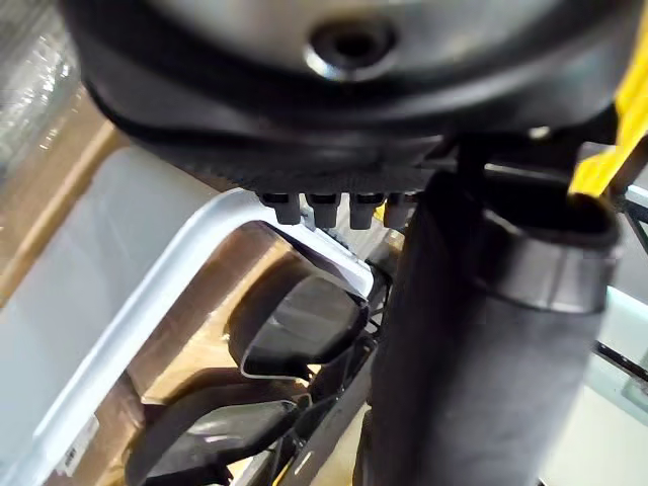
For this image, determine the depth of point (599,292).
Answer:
Point (599,292) lies at roughly 4.0cm from the camera.
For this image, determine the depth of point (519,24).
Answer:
Point (519,24) lies at roughly 3.5cm from the camera.
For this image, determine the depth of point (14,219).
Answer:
Point (14,219) lies at roughly 49.7cm from the camera.
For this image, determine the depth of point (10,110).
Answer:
Point (10,110) lies at roughly 50.4cm from the camera.
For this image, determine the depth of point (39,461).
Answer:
Point (39,461) lies at roughly 29.6cm from the camera.
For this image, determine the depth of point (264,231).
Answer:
Point (264,231) lies at roughly 33.2cm from the camera.
